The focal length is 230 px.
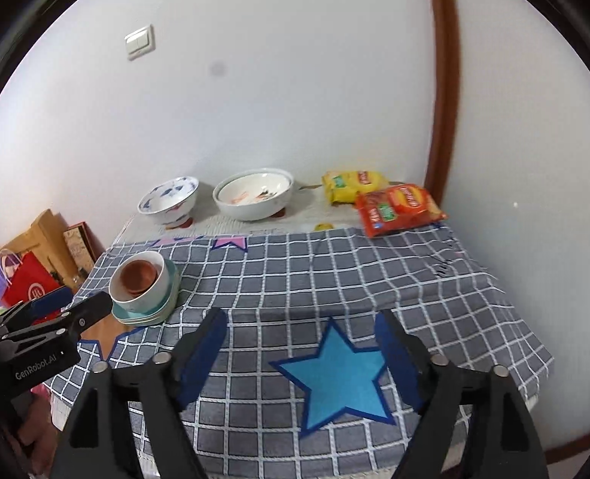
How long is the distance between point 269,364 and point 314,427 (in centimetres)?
10.6

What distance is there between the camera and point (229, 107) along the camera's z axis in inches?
20.38

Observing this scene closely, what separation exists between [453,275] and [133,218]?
2.803ft

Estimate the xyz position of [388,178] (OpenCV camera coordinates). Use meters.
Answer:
(0.284, -0.190, 0.662)

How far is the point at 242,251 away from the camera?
45.8cm

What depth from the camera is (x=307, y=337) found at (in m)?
0.308

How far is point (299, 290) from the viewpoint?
376mm

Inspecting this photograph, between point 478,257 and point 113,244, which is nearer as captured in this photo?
point 478,257

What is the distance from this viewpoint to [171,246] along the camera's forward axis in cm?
46.9

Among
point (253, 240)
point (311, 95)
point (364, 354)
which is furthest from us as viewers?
point (311, 95)

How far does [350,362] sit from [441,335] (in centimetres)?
14.4

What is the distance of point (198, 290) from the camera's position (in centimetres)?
38.8

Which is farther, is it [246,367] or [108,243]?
[108,243]

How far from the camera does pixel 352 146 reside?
1.973 ft

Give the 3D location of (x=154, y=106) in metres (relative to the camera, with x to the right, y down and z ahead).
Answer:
(-0.384, -0.368, 0.480)

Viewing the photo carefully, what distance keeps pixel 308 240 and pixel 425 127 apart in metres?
0.500

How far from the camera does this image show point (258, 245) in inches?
18.29

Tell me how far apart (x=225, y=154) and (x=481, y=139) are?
0.677 m

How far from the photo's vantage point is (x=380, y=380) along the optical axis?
24.4cm

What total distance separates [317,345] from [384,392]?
0.114m

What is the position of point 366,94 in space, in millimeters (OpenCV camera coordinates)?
(184, -384, 510)

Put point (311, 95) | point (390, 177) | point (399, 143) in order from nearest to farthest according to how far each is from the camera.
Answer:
point (311, 95) → point (399, 143) → point (390, 177)

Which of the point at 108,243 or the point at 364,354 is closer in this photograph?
the point at 364,354
